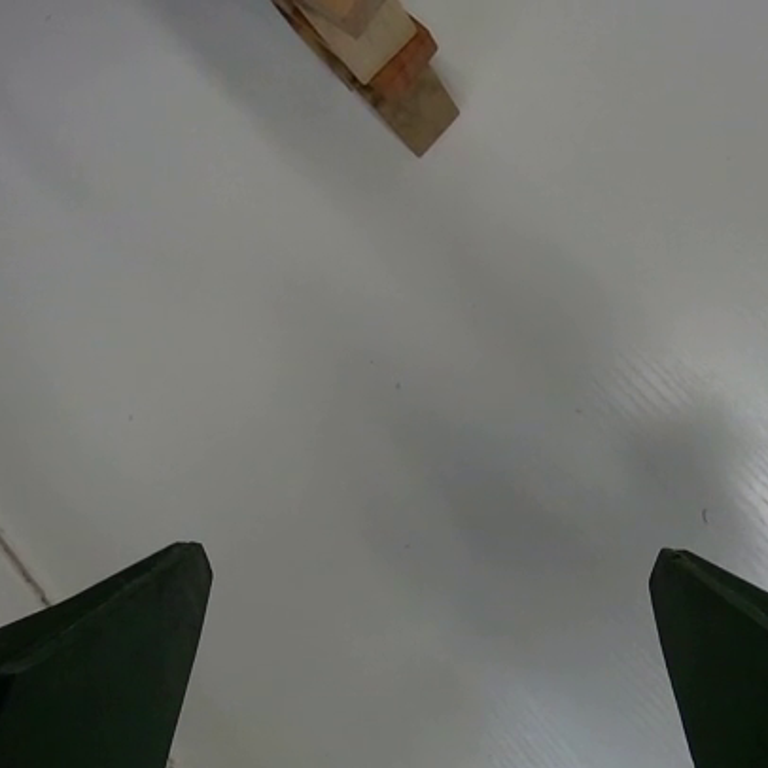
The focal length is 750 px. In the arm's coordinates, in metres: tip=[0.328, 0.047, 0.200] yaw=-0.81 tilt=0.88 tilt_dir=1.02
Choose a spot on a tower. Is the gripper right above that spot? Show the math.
Tower: pixel (379, 57)
Spot straight below the gripper: (561, 503)
Offset right in the picture ≈ -0.060 m
Offset up in the picture ≈ 0.180 m
Picture right, in the arm's axes = (cos(yaw), sin(yaw)) = (cos(-0.81), sin(-0.81)) = (0.689, -0.724)
Picture up, in the arm's axes = (-sin(yaw), cos(yaw)) = (0.724, 0.689)
Move = offset right · picture right + offset up · picture up = -0.060 · (0.689, -0.724) + 0.180 · (0.724, 0.689) = (0.089, 0.167) m
Goal = tip + move = (0.328, 0.047) + (0.089, 0.167) = (0.417, 0.214) m
Distance to move = √(0.089² + 0.167²) = 0.189 m
Lined up (within 0.02 m)? 0.189 ≥ 0.02, so no
